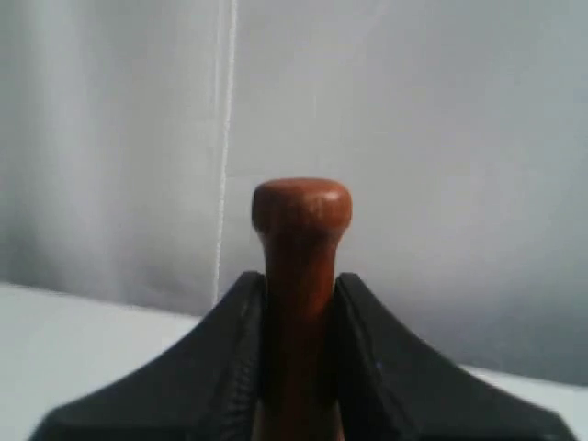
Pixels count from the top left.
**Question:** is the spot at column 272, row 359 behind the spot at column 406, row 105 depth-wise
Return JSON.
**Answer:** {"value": false}

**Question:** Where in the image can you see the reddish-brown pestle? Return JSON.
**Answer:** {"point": [301, 220]}

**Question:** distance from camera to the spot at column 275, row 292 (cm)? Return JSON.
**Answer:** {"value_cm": 10.5}

